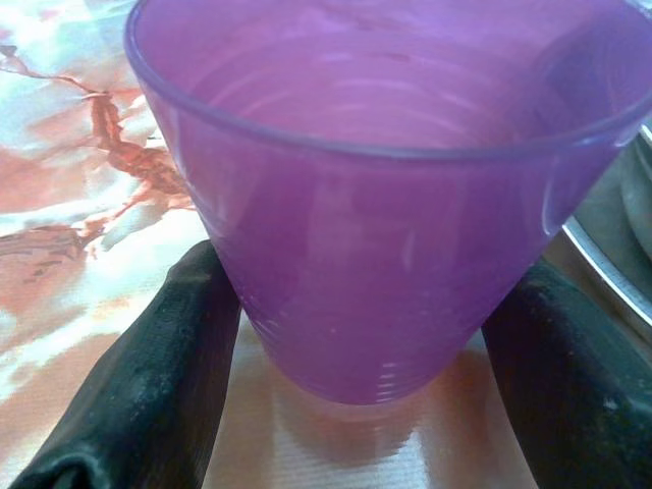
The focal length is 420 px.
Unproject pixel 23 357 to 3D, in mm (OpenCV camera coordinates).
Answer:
(-85, 32, 111)

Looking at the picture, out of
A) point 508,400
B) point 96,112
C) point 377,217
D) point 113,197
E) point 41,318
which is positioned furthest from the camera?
point 96,112

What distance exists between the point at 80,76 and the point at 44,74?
0.021 meters

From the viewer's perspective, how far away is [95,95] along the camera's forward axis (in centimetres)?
19.5

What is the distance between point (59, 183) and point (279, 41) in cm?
12.3

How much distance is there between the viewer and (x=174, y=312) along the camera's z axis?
6.4 centimetres

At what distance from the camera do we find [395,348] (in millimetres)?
67

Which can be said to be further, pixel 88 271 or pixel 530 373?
pixel 88 271

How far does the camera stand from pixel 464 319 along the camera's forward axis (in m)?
0.067

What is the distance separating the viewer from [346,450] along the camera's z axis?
0.092 meters

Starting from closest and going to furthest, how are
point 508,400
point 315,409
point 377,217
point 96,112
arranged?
point 377,217 → point 508,400 → point 315,409 → point 96,112

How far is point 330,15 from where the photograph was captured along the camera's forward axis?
8.1cm

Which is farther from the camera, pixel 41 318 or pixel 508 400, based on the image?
pixel 41 318

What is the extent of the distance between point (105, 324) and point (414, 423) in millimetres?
89

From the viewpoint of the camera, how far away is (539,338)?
65mm

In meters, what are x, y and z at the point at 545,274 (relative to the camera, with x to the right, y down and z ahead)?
(0.038, 0.006, 0.072)

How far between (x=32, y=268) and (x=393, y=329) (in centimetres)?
12.6

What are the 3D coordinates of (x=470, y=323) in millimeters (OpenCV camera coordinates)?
(24, 15, 72)

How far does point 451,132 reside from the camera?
0.289 feet

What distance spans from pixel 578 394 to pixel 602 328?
1.1 centimetres

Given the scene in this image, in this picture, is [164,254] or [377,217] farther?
[164,254]

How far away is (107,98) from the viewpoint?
0.631 ft
